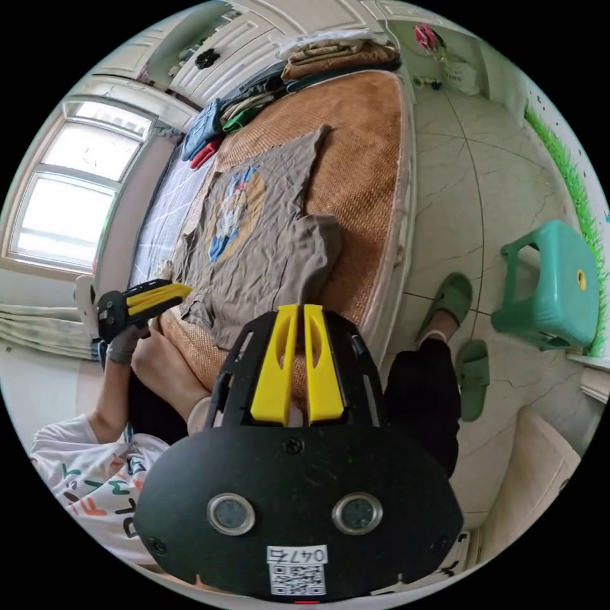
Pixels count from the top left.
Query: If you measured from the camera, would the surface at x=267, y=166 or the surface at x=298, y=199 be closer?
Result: The surface at x=298, y=199
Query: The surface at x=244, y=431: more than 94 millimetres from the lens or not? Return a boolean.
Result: False
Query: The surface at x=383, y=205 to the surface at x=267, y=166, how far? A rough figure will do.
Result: About 259 millimetres
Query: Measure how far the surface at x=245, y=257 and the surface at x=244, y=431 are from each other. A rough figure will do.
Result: About 258 millimetres
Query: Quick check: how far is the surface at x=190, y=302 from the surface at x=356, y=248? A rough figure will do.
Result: About 374 millimetres
